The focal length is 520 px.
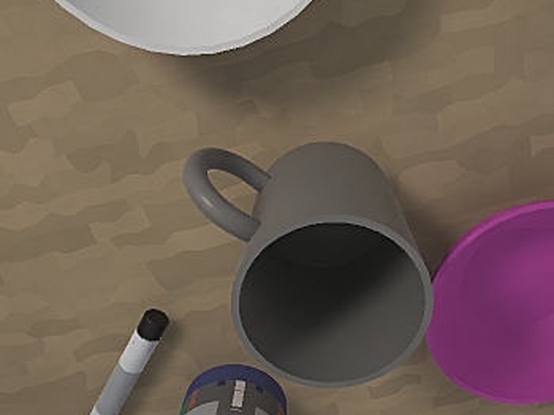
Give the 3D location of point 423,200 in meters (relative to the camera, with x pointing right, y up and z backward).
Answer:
(0.081, 0.004, -0.281)

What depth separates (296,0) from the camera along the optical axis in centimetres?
20.9

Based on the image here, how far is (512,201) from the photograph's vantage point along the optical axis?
0.915ft

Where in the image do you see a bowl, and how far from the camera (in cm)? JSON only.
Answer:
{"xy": [543, 301], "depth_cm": 29.6}

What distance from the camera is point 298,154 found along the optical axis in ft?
0.854

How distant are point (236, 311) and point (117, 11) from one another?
0.134m

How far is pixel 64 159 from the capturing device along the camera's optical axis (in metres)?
0.285

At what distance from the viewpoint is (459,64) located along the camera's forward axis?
25.4 cm

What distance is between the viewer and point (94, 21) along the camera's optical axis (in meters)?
0.214

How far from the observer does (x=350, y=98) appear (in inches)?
10.39

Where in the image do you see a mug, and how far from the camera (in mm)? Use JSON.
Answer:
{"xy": [318, 274], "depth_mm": 288}

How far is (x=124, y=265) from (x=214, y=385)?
89 millimetres

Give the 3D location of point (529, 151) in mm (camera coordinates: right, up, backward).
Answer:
(134, 30, -268)

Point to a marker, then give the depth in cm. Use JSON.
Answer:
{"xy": [122, 379], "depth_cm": 31.8}

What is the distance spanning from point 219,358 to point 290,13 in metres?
0.213

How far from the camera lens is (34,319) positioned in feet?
1.061
